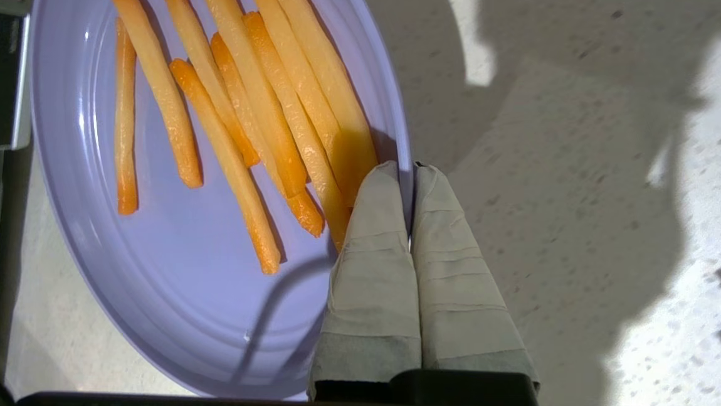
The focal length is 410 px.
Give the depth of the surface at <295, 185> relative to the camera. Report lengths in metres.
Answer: 0.154 m.
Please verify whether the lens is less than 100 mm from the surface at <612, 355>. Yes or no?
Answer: No.
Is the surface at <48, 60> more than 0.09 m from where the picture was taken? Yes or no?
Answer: Yes.
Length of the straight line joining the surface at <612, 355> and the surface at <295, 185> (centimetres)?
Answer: 16.7 cm.
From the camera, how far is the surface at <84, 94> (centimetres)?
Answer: 19.8 cm.
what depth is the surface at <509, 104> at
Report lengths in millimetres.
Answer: 183 mm.
